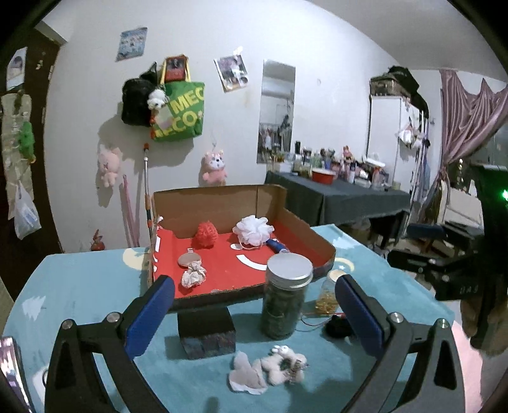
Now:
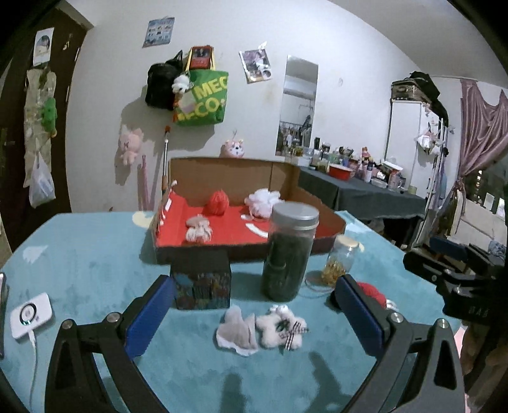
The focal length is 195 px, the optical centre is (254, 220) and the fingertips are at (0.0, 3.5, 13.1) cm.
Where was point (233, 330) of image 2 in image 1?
[243, 377]
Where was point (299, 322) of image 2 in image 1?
[300, 359]
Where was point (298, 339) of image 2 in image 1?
[300, 374]
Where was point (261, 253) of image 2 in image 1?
[257, 291]
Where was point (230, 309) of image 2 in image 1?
[237, 356]
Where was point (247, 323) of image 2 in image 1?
[255, 369]
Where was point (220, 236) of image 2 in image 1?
[213, 273]
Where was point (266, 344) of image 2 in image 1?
[273, 382]
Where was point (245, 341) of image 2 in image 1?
[255, 383]
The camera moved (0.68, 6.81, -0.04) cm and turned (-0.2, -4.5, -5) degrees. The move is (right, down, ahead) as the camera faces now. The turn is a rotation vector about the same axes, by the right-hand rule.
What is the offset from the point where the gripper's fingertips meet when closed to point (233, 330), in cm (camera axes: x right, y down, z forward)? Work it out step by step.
In image 1: (243, 377)
Lens distortion: too large to triangulate
Estimated depth ≈ 17.6 cm
Right of the camera ≈ -2.2 cm
Down from the camera ≈ 11.3 cm
Offset = (right, down, depth) − fingertips = (-2.2, 11.3, 17.6) − (0.0, 3.5, 13.1) = (-2.2, 7.8, 4.5) cm
Is that point where the fingertips would close? no
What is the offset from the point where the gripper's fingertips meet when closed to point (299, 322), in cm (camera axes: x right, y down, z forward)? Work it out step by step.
In image 1: (300, 359)
Lens distortion: too large to triangulate
Estimated depth ≈ 19.8 cm
Right of the camera ≈ 5.2 cm
Down from the camera ≈ 11.7 cm
Offset = (right, down, depth) − fingertips = (5.2, 11.7, 19.8) − (0.0, 3.5, 13.1) = (5.2, 8.2, 6.7) cm
Is that point where the fingertips would close? no
